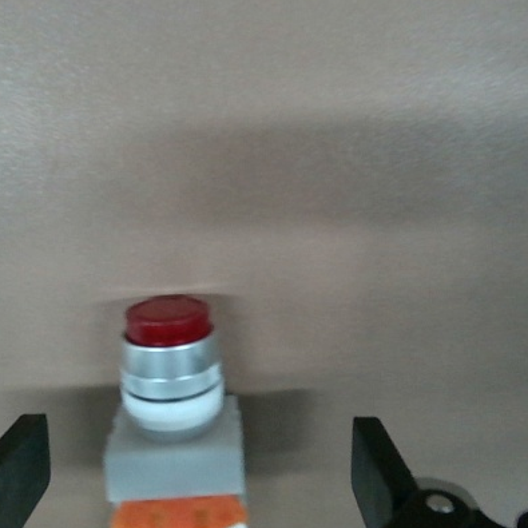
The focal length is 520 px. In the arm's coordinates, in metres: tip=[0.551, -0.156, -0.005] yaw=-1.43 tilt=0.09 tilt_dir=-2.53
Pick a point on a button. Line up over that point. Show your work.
Button: pixel (169, 385)
Going straight down, the gripper lands at: (200, 446)
Error right in the image ≈ -0.007 m
Error up in the image ≈ 0.031 m
Image right, in the arm's axes = (cos(yaw), sin(yaw)) = (cos(-1.43), sin(-1.43)) = (0.140, -0.990)
Image up, in the arm's axes = (-sin(yaw), cos(yaw)) = (0.990, 0.140)
Move = error right × image right + error up × image up = -0.007 × (0.140, -0.990) + 0.031 × (0.990, 0.140) = (0.030, 0.011) m
New position = tip + move = (0.551, -0.156) + (0.030, 0.011) = (0.581, -0.145) m
Length of the move = √(0.030² + 0.011²) = 0.032 m
Lined up before the move (within 0.02 m)? 0.032 ≥ 0.02, so no
